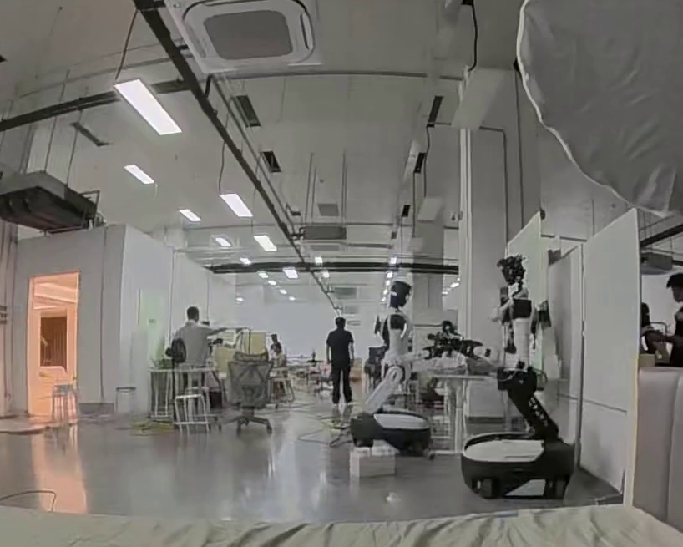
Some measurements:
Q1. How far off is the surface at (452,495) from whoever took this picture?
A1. Roughly 266.6cm

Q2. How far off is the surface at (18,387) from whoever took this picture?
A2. Roughly 644.4cm

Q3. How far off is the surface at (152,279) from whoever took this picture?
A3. Roughly 765.4cm

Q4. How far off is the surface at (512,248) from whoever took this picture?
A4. Roughly 466.6cm

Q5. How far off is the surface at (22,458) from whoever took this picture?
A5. Roughly 386.3cm

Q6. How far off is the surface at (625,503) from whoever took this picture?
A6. Roughly 93.7cm

